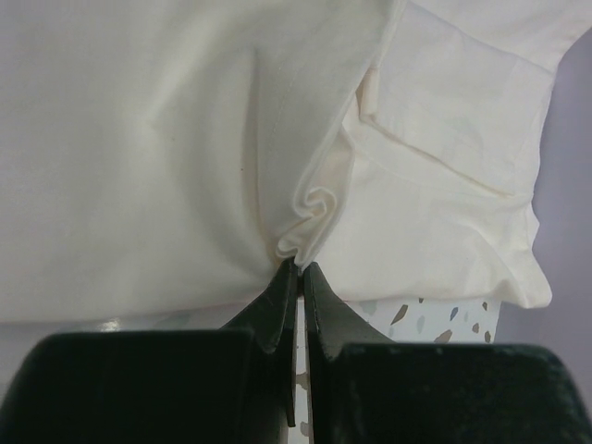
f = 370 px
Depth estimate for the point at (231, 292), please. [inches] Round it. 7 inches.
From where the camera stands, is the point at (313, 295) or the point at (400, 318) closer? The point at (313, 295).
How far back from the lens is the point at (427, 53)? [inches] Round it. 9 inches.
